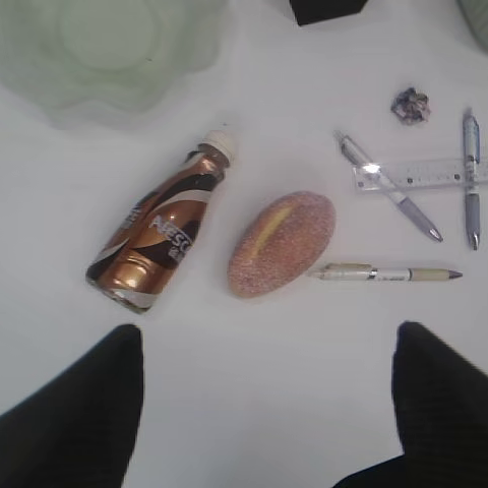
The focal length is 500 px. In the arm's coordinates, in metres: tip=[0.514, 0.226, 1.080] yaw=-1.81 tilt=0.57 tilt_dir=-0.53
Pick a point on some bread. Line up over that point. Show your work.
Bread: at (290, 234)
Where the gripper would land: (195, 327)
Offset right in the image: about 0.068 m
Offset up in the image: about 0.074 m
Image right, in the arm's axes = (cos(yaw), sin(yaw)) = (cos(-1.81), sin(-1.81)) = (-0.237, -0.972)
Image up, in the arm's axes = (-sin(yaw), cos(yaw)) = (0.972, -0.237)
Move = offset right * image right + offset up * image up = 0.068 * (-0.237, -0.972) + 0.074 * (0.972, -0.237) = (0.056, -0.084) m
New position = tip + move = (0.514, 0.226) + (0.056, -0.084) = (0.570, 0.142) m
Distance to move = sqrt(0.056^2 + (-0.084)^2) = 0.101 m
Lined up already (within 0.02 m)? 0.101 >= 0.02, so no
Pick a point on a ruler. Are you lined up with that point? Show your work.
Ruler: at (432, 173)
Where the gripper would land: (195, 327)
Offset right in the image: about 0.226 m
Offset up in the image: about 0.149 m
Image right, in the arm's axes = (cos(yaw), sin(yaw)) = (cos(-1.81), sin(-1.81)) = (-0.237, -0.972)
Image up, in the arm's axes = (-sin(yaw), cos(yaw)) = (0.972, -0.237)
Move = offset right * image right + offset up * image up = 0.226 * (-0.237, -0.972) + 0.149 * (0.972, -0.237) = (0.091, -0.255) m
New position = tip + move = (0.514, 0.226) + (0.091, -0.255) = (0.605, -0.029) m
Distance to move = sqrt(0.091^2 + (-0.255)^2) = 0.271 m
Lined up (within 0.02 m)? 0.271 >= 0.02, so no
